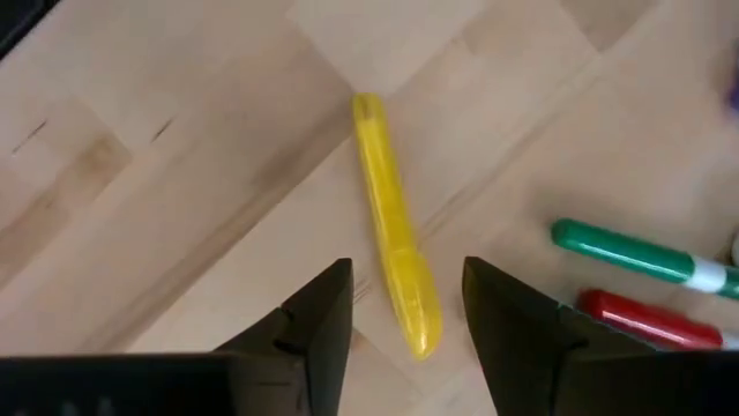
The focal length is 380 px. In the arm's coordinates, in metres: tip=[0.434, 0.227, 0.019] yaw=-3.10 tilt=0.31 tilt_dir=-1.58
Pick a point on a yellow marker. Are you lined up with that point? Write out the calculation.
Yellow marker: at (396, 242)
Where the gripper would land: (403, 263)
Offset right in the picture ≈ -0.002 m
Offset up in the picture ≈ 0.007 m
Picture right, in the arm's axes = (cos(yaw), sin(yaw)) = (cos(-3.10), sin(-3.10)) = (-0.999, -0.042)
Picture up, in the arm's axes = (-sin(yaw), cos(yaw)) = (0.042, -0.999)
Move = offset right · picture right + offset up · picture up = -0.002 · (-0.999, -0.042) + 0.007 · (0.042, -0.999) = (0.002, -0.007) m
Target = tip + move = (0.434, 0.227) + (0.002, -0.007) = (0.436, 0.220) m
Distance to move = √(0.002² + (-0.007)²) = 0.007 m
Lined up (within 0.02 m)? 0.007 < 0.02, so yes
